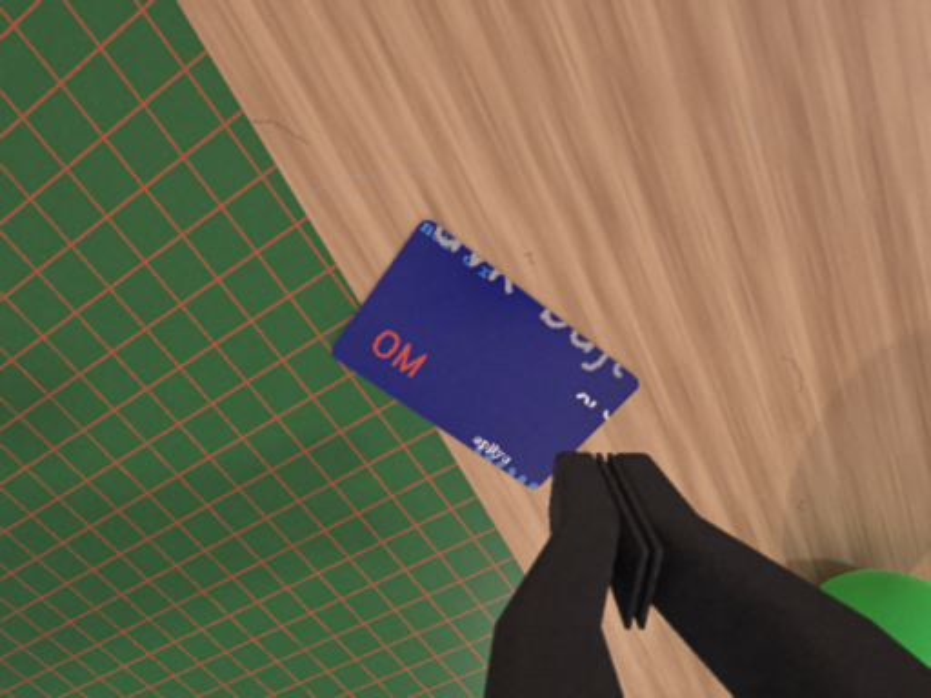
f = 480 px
> the point at x=908, y=595 less than 32 cm from the end effector fingertips
True or false?
true
> For the next grasp on the point at x=826, y=260, shift left or shift right?
right
> Horizontal and vertical move so the jaws point at the point at x=657, y=662, in cm? Round it. Use signs: + is right and down.
(+6, +14)
> So if I just push forward from here, do I pass within 3 cm of the card near x=480, y=357? True or false?
true
